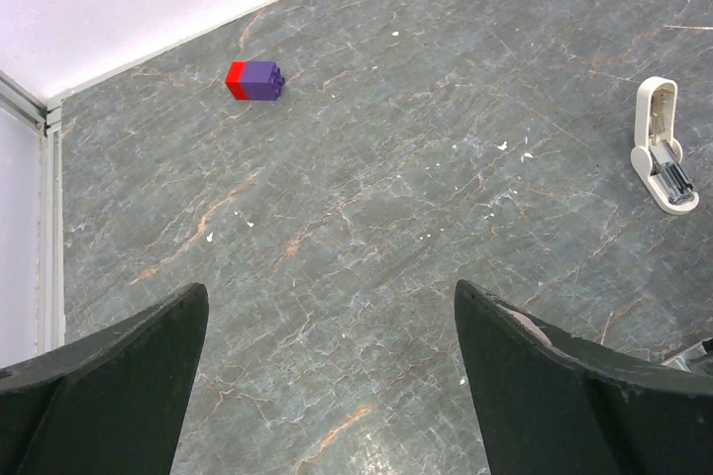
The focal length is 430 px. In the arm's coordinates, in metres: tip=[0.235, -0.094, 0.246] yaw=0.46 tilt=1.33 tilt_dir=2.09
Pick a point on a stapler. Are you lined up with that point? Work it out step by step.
Stapler: pixel (659, 150)
Spot straight below the gripper: (402, 378)
Gap right in the picture ≈ 0.233 m
Gap up in the picture ≈ 0.173 m
Picture right, in the arm's axes = (cos(yaw), sin(yaw)) = (cos(0.46), sin(0.46)) = (0.896, 0.444)
Picture up, in the arm's axes = (-sin(yaw), cos(yaw)) = (-0.444, 0.896)
Move = gap right * picture right + gap up * picture up = 0.233 * (0.896, 0.444) + 0.173 * (-0.444, 0.896) = (0.132, 0.258) m
Target = tip + move = (0.235, -0.094) + (0.132, 0.258) = (0.367, 0.164) m
Distance to move = sqrt(0.132^2 + 0.258^2) = 0.290 m
Lined up (within 0.02 m)? 0.290 >= 0.02, so no
